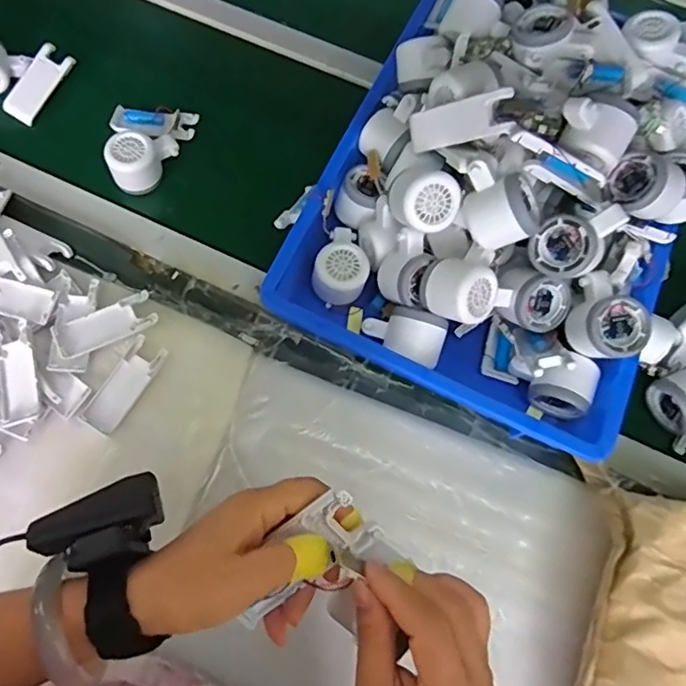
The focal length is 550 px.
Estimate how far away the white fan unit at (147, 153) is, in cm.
66.2
